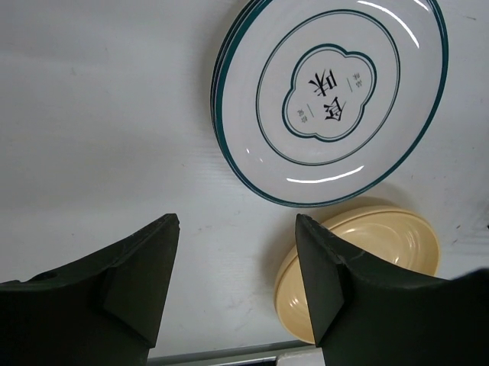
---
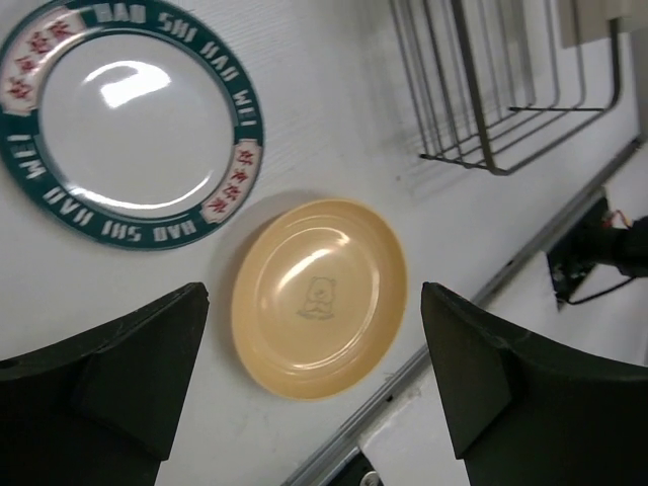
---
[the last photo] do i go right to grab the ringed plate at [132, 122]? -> No.
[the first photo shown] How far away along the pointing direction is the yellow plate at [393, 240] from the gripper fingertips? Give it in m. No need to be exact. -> About 0.09 metres.
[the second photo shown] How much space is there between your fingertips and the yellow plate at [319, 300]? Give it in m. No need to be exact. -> About 0.25 metres.
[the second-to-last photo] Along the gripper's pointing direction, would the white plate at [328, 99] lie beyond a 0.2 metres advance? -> No.
